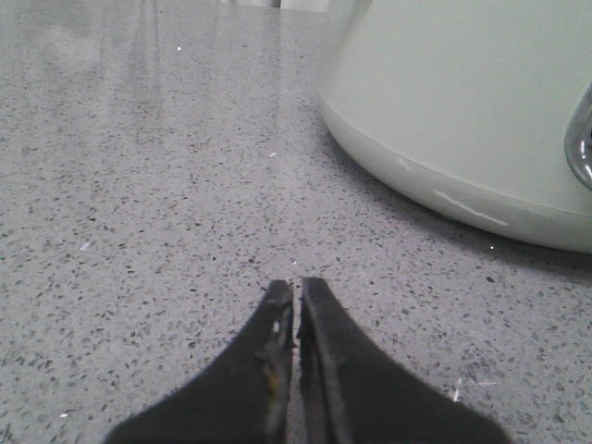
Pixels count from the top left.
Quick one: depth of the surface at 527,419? The surface at 527,419 is at a depth of 5.9 inches.
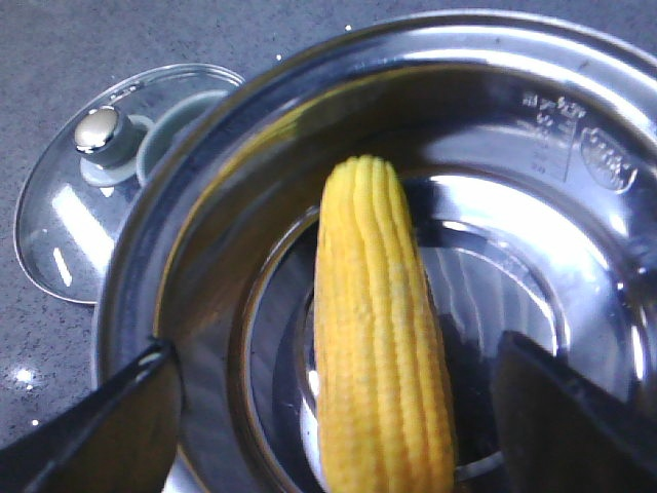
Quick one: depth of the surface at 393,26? The surface at 393,26 is at a depth of 9.2 inches.
